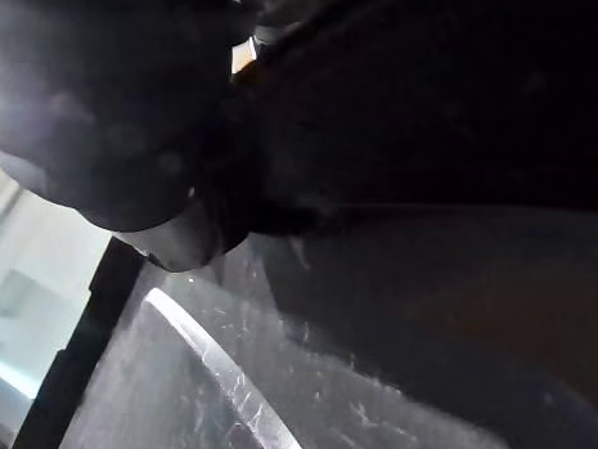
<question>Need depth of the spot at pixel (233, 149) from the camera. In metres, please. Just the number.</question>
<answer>0.096</answer>
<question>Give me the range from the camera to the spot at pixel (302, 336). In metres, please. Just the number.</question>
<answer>0.095</answer>
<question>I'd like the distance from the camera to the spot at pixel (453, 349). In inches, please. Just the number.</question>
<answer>2.8</answer>
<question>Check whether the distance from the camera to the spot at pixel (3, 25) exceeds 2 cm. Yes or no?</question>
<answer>Yes</answer>
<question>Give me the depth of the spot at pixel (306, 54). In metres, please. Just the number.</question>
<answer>0.087</answer>
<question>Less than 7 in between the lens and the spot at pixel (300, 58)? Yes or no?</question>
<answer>Yes</answer>
